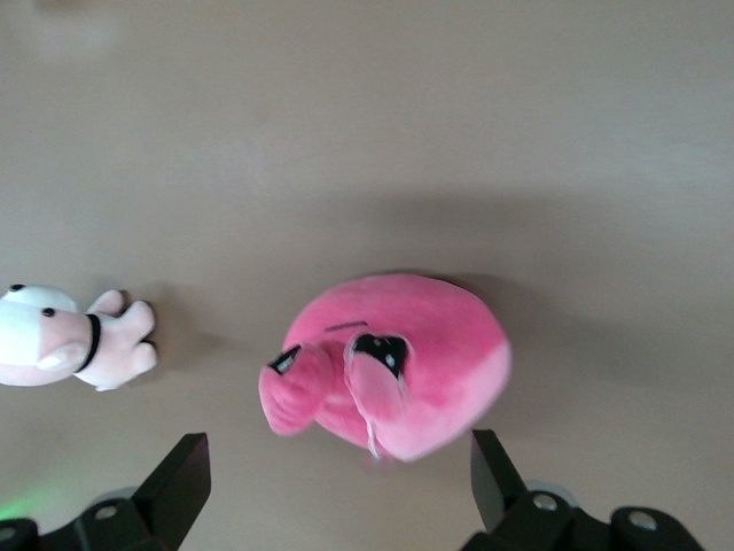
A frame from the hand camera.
distance from camera to the toy located at 396,365 ... 252 mm
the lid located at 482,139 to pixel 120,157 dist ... Not in frame
